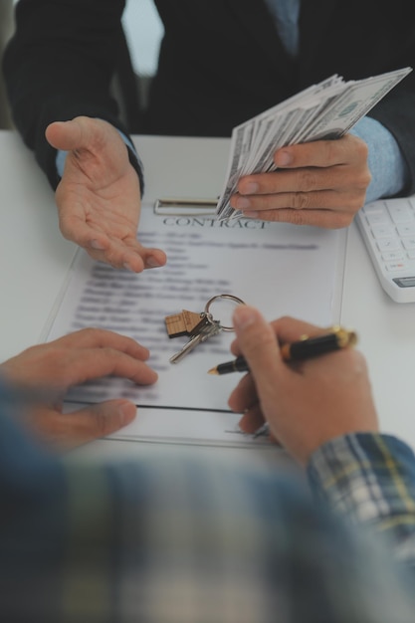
depth check: the contract document beyond the black pen at pixel (300, 350)? -> Yes
Where along the depth axis is point (130, 355), counting from the camera? I need it in centimetres. -> 69.7 cm, roughly.
Which is the more distant of point (201, 20) and the us dollar bill at pixel (301, 126)? -> Point (201, 20) sits farther back.
Report the depth value at point (88, 145). I need it in centimetres. -> I'd estimate 79.7 cm.
